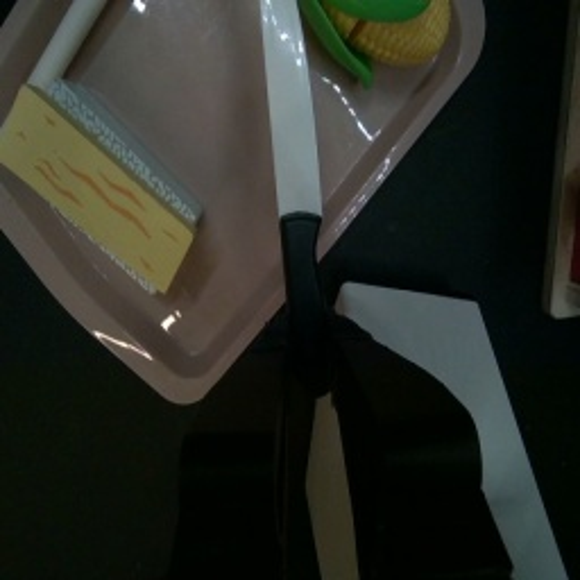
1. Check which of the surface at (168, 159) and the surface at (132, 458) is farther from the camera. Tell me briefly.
The surface at (132, 458), by depth.
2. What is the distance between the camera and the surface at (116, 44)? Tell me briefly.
169 mm, roughly.
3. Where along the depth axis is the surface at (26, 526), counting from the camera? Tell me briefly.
Approximately 210 mm.
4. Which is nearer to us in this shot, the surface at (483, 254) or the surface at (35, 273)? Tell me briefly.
The surface at (35, 273) is nearer the lens.
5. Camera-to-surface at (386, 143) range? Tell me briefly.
Its depth is about 187 mm.
